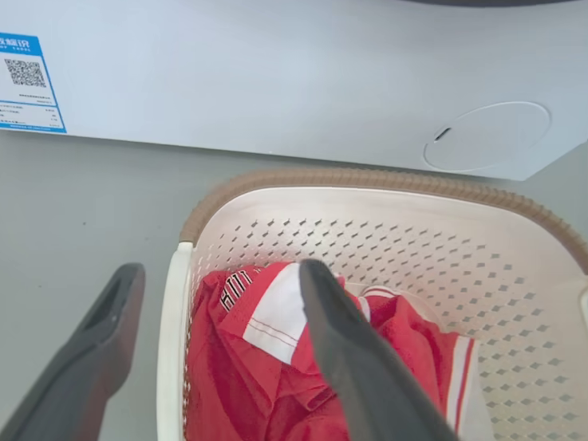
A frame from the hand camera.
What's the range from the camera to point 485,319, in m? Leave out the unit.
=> 0.354
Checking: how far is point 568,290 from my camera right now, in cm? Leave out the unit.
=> 31.0
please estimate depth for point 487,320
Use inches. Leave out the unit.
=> 13.8
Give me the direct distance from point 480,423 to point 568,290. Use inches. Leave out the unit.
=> 5.0
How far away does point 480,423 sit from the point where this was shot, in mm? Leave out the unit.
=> 331
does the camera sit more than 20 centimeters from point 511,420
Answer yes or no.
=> Yes
